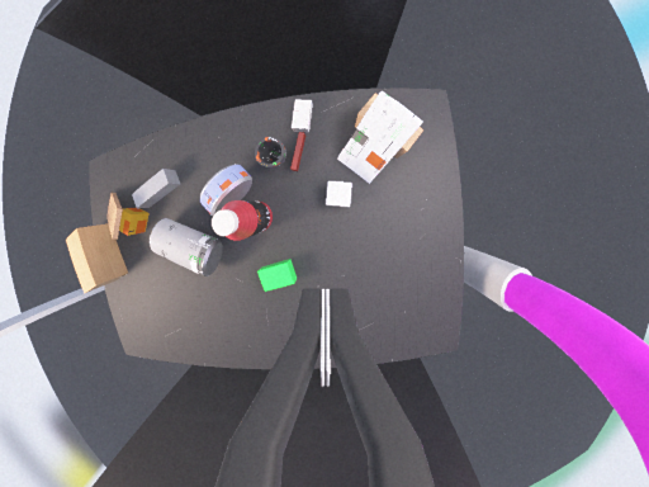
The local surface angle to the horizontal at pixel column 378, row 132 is 50 degrees.
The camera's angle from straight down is 9 degrees.
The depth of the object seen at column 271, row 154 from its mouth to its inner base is 1.8 in.
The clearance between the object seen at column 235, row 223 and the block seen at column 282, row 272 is 2.2 in.
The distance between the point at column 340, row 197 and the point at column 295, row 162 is 3.5 in.
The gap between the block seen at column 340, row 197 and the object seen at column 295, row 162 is 2.1 in.
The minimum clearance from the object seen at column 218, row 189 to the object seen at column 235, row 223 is 0.5 in.
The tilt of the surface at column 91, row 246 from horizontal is 90 degrees.
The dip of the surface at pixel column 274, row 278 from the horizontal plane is 0 degrees.
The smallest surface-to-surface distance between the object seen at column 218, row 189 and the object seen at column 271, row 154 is 0.9 in.
